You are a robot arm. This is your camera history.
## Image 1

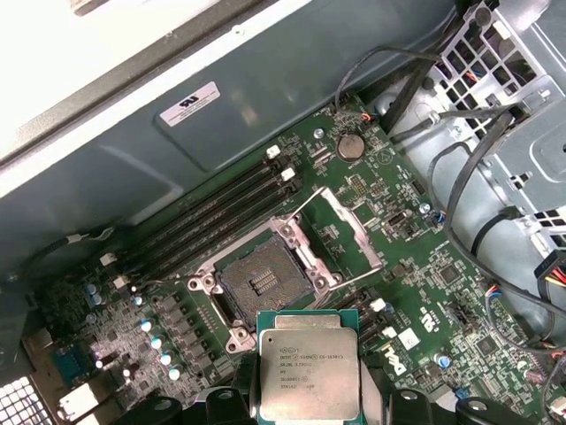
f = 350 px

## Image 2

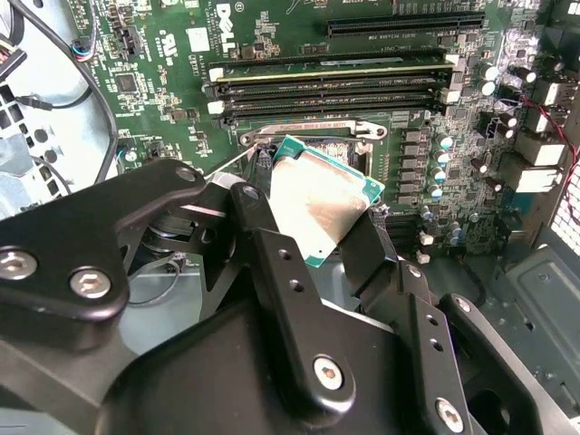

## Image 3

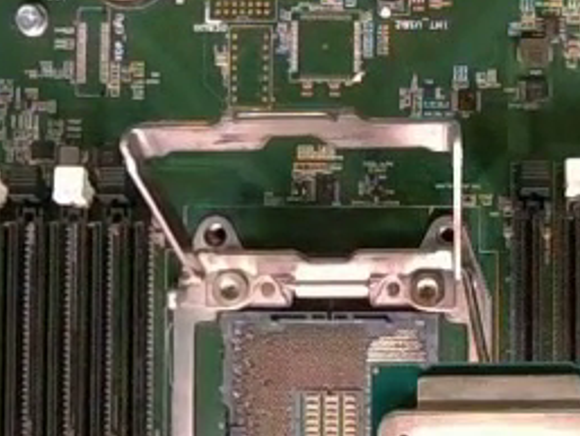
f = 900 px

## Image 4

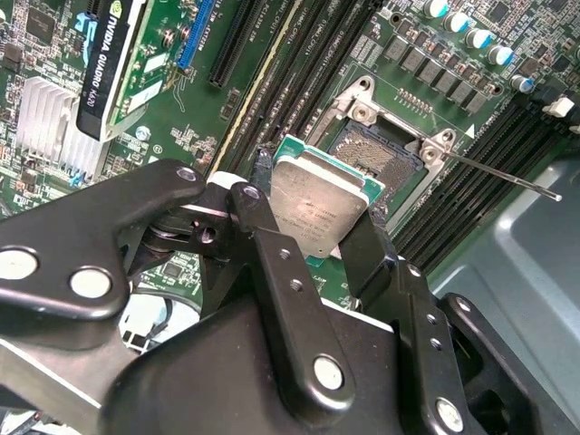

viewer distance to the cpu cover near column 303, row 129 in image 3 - 21.5 cm
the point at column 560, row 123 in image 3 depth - 20.8 cm
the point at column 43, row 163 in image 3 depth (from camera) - 22.9 cm
